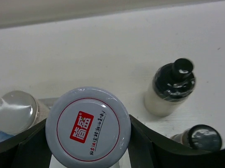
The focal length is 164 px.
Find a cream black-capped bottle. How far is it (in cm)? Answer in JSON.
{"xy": [169, 91], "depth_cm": 23.2}
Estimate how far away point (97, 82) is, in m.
0.375
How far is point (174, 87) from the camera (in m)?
0.229
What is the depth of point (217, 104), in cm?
32.1
